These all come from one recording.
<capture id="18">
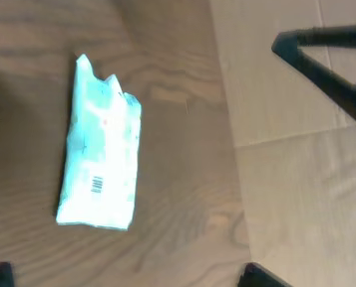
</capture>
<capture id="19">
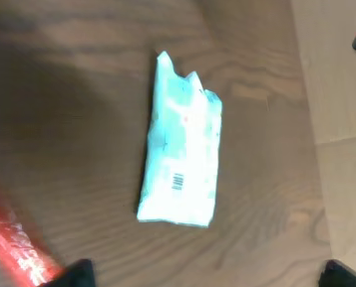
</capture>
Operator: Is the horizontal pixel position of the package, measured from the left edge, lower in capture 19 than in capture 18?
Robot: no
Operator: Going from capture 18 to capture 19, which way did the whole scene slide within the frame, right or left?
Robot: right
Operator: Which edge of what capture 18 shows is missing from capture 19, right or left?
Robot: right
